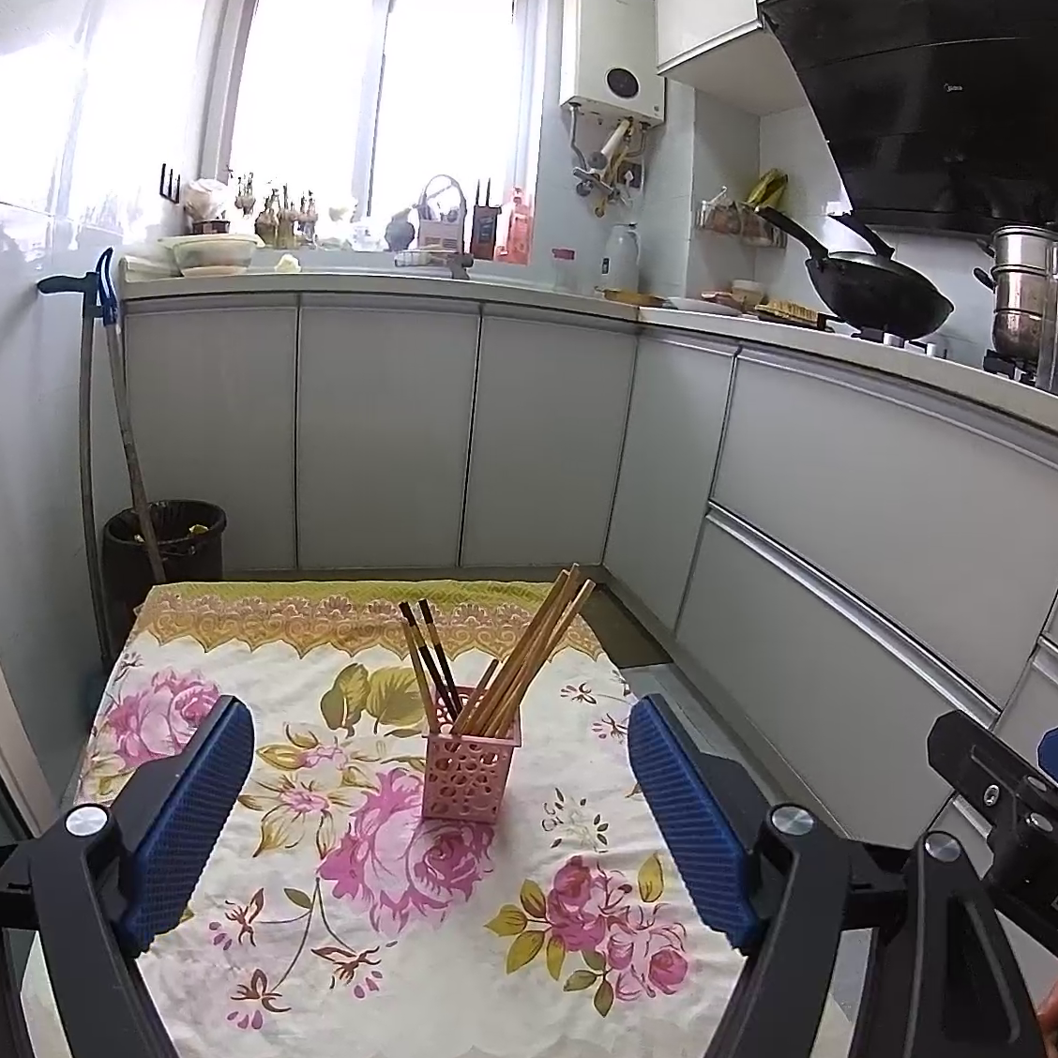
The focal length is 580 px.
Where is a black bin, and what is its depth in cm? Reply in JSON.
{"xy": [191, 553], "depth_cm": 99.2}
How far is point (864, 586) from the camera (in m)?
0.68
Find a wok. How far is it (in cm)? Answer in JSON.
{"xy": [869, 291], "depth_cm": 76.8}
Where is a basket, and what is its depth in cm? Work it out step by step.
Position in the image: (462, 769)
Opposite edges: (426, 754), (510, 761)
Size in the image = √((510 − 426)² + (761 − 754)²) = 84 px
Physical size ≈ 6.7 cm
Distance = focal length × physical size ÷ size in the image = 580 × 6.7 ÷ 84 = 46.3 cm
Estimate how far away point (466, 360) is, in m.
1.24
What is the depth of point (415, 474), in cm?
132.9
